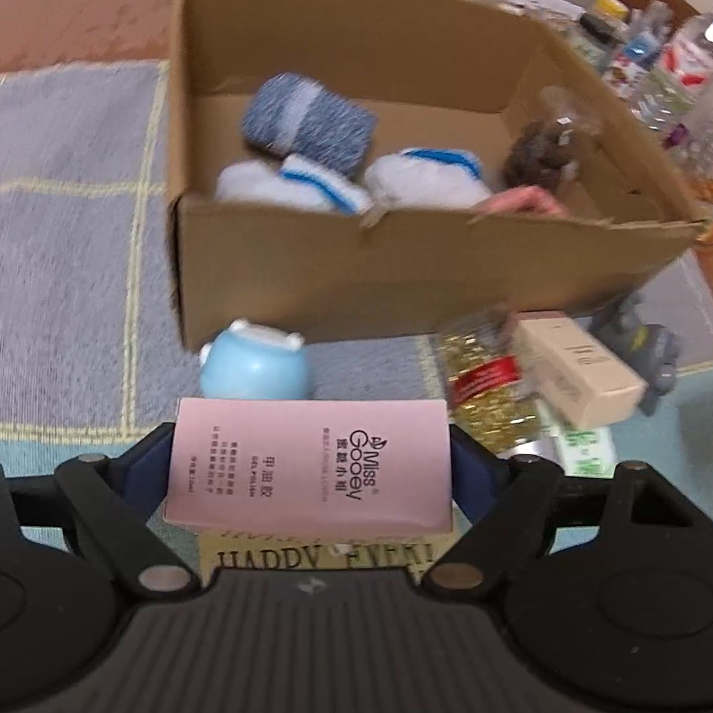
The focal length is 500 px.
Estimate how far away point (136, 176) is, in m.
0.288
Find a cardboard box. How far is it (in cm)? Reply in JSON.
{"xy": [448, 72], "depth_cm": 35.5}
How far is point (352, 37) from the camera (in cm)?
31.7
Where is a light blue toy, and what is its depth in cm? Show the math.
Position in the image: (251, 360)
Edge pixels: (200, 359), (307, 359)
Apparent size = 307 - 200 = 107 px
Real size ≈ 4.5 cm
Depth = focal length × real size / apparent size = 500 × 4.5 / 107 = 21.0 cm
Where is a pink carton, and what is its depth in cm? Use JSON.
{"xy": [303, 469], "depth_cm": 12.5}
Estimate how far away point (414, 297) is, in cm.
21.7
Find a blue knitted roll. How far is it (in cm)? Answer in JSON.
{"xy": [292, 116], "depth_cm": 28.7}
